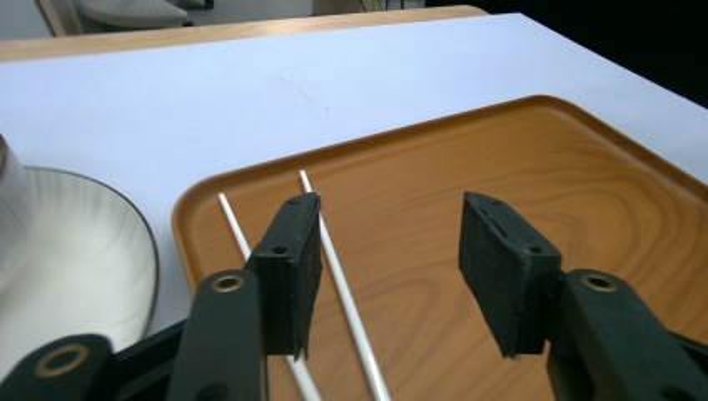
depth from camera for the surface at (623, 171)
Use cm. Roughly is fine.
Approximately 31cm

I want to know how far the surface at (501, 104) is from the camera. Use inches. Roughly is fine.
Approximately 14in

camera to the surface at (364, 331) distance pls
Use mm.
Approximately 183mm

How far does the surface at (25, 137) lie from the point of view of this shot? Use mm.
Approximately 253mm

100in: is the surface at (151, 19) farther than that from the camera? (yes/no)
No

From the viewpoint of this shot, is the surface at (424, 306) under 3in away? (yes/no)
No

